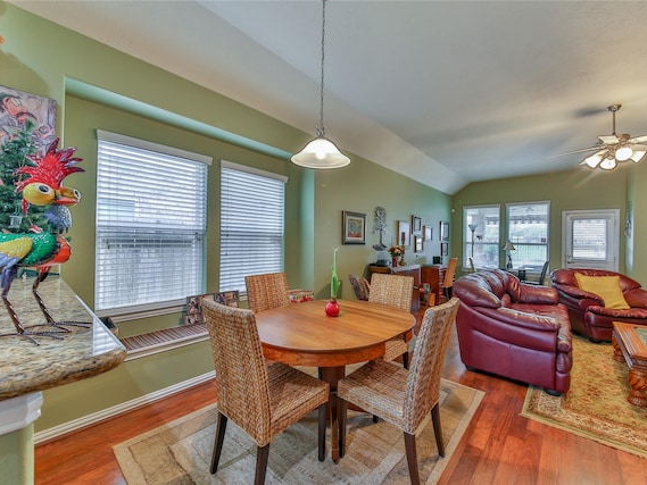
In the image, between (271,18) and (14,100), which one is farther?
(271,18)

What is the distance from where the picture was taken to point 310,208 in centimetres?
379

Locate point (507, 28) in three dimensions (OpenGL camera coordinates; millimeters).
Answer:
(1428, 1654, -2087)

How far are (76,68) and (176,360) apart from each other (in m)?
2.36

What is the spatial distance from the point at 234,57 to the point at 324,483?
124 inches

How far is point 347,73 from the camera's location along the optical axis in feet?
8.97

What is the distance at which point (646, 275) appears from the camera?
4661 millimetres

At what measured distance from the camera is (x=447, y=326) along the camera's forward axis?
1554 millimetres

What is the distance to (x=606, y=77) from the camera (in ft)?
8.64

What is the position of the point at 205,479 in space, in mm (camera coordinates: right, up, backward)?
(-670, -1353, -1593)

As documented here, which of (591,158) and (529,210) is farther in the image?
(529,210)

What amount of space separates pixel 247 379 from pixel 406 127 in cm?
389

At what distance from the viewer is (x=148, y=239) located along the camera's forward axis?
2.65m

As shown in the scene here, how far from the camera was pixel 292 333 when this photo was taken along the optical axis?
1.70 meters

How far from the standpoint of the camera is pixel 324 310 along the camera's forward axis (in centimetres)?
221

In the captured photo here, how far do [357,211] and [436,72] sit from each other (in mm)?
2203

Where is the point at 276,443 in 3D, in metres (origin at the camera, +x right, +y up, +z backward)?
(-0.31, -1.36, -1.87)

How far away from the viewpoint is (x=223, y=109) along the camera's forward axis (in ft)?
9.07

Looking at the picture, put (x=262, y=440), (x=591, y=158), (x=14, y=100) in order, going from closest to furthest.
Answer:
(x=262, y=440), (x=14, y=100), (x=591, y=158)

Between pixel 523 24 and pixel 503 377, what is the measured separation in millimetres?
3077

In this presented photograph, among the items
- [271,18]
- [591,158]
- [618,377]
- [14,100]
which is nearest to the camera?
[14,100]

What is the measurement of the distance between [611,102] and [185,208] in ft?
16.2
